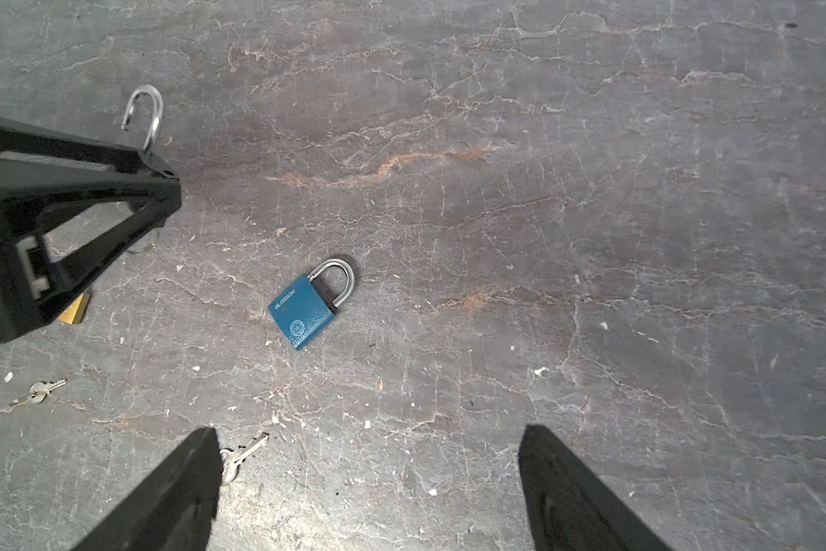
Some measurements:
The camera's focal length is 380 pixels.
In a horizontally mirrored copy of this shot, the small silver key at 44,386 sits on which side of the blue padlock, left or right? right
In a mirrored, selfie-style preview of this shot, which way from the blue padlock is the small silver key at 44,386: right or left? right
